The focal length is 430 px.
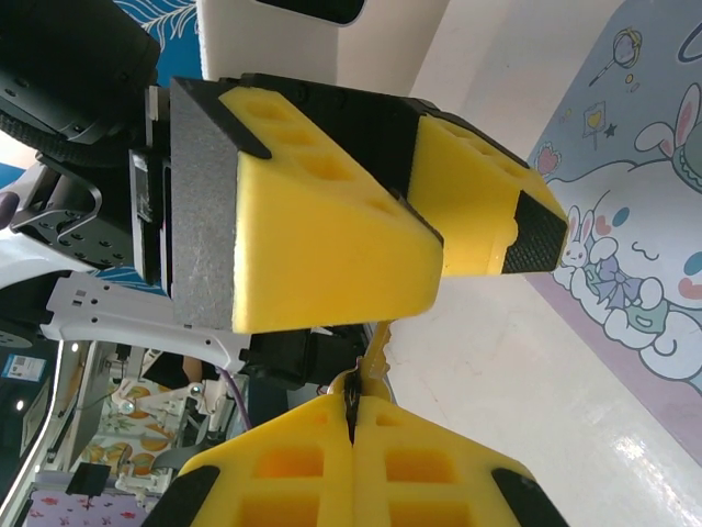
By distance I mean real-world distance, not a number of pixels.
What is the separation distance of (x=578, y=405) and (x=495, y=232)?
177 mm

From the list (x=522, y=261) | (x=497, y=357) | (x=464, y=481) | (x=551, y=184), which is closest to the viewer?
(x=464, y=481)

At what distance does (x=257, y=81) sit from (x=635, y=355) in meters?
0.153

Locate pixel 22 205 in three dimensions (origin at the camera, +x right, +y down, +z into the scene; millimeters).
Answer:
(-190, -33, 249)

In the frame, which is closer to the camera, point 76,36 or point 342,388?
point 342,388

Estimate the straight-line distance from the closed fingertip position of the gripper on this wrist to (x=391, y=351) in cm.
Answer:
39.2

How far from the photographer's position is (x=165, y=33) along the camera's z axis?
601mm

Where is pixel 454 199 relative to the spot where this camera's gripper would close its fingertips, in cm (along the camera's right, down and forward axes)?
(3.2, -5.4, 4.0)

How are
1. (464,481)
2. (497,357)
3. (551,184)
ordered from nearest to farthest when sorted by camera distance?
1. (464,481)
2. (551,184)
3. (497,357)

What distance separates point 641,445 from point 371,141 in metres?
0.197

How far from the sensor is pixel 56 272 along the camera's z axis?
16.16 inches

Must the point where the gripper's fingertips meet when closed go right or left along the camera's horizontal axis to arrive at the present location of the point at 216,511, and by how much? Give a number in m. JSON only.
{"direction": "left", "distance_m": 0.018}

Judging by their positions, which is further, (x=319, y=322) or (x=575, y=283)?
(x=575, y=283)

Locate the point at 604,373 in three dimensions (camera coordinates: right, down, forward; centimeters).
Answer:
(14.2, 6.2, 23.5)

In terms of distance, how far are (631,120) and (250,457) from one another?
18.8cm

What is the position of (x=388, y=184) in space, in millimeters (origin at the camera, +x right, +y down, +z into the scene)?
(15, -28, 156)

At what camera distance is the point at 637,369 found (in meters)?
0.145

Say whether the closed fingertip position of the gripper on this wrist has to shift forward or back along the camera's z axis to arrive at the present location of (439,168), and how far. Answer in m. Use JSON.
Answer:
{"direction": "forward", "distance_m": 0.044}

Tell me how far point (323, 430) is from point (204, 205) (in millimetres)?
49

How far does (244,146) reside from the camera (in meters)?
0.075

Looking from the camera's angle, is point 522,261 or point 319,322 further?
point 522,261

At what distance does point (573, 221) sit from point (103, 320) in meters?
0.416

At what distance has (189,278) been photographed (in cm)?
9.8

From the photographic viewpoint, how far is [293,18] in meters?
0.132

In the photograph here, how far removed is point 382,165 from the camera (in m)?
0.158

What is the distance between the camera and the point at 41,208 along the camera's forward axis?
23.2 centimetres

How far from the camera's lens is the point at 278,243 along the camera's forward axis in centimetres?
7.5
